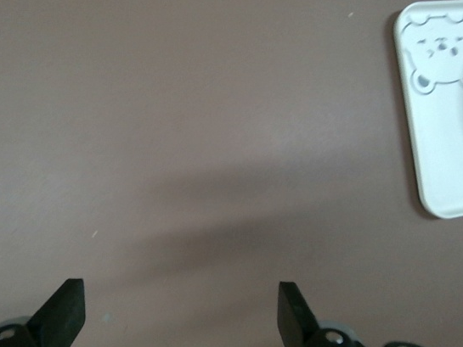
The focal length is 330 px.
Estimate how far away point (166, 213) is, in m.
0.35
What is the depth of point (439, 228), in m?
0.41
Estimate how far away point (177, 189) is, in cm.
35.1
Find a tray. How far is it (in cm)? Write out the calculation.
Location: (433, 30)
Opposite edges: (433, 2), (433, 214)
Span in the image = 214 - 2 = 212 px
Actual span: about 26.6 cm
Distance = focal length * actual span / span in the image = 330 * 26.6 / 212 = 41.4 cm
